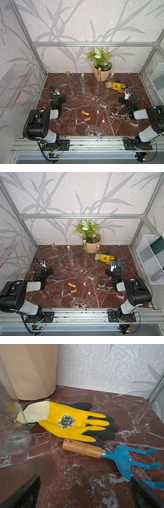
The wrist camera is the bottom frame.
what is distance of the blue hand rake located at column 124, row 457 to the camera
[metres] 0.189 m
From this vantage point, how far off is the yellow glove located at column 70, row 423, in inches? 9.0 in
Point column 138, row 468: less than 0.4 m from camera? yes
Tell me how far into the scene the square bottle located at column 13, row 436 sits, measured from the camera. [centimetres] 16.4 cm
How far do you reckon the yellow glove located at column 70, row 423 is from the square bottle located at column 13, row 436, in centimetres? 11.4 cm
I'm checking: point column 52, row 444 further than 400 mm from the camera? no
